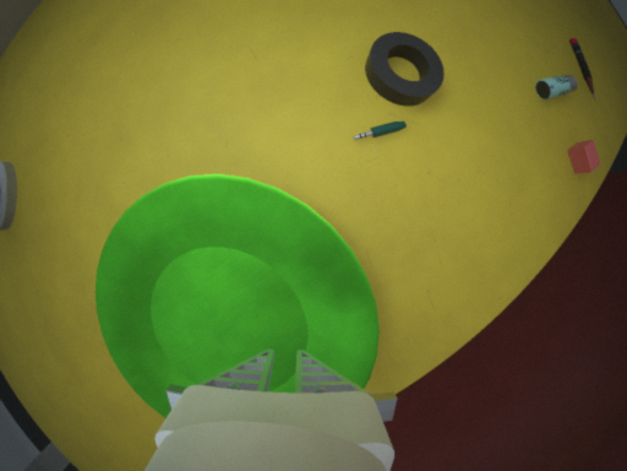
Give an estimate of the distance between the spot at pixel (x=49, y=296) and the plate at (x=229, y=287). I need it in cm. Round it.
Answer:
24
Give an estimate of the distance between the cube at (x=583, y=157) and the plug at (x=382, y=130). I need it in cm. Round it.
Answer:
22
Give an estimate of the distance between the spot at pixel (x=192, y=318) and the spot at pixel (x=479, y=319). I need it in cm. Round it.
Answer:
24
Give an estimate of the distance between the spot at pixel (x=376, y=45) and the battery at (x=556, y=86). I need it in cm. Round it.
Answer:
19
Give an estimate of the distance between the spot at pixel (x=560, y=171) and the spot at pixel (x=485, y=302). I need it in cm. Round it.
Answer:
16
depth of the cube at (x=583, y=157)
I need it in cm. Round it.
Answer:
16
